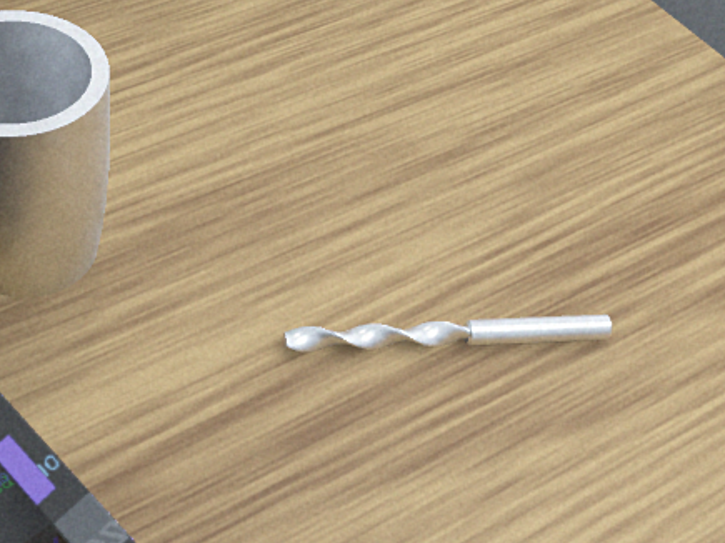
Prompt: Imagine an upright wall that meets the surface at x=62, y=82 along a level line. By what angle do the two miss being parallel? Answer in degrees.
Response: 1

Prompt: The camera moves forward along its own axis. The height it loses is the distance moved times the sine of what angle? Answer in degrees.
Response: 47

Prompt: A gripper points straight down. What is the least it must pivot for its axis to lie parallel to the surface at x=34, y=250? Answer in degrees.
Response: 5

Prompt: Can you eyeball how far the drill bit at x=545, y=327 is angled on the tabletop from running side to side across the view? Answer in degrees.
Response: 10

